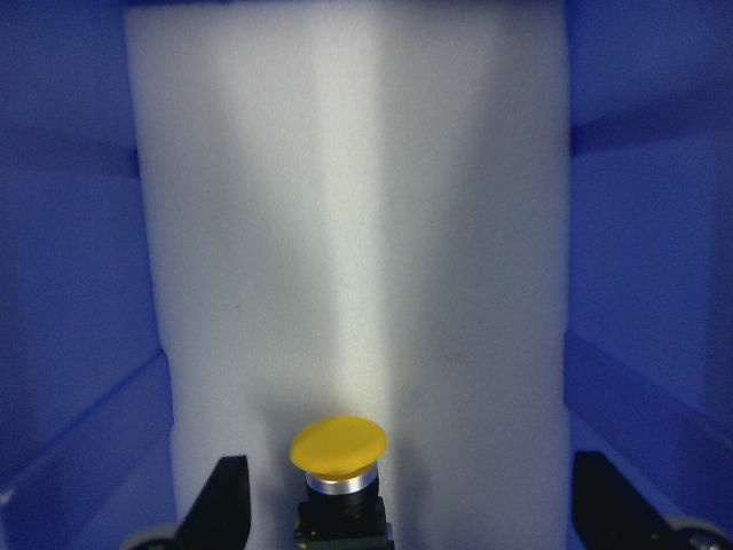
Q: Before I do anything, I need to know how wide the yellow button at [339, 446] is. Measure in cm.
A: roughly 3.8 cm
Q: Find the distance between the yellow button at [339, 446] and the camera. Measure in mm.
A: roughly 212 mm
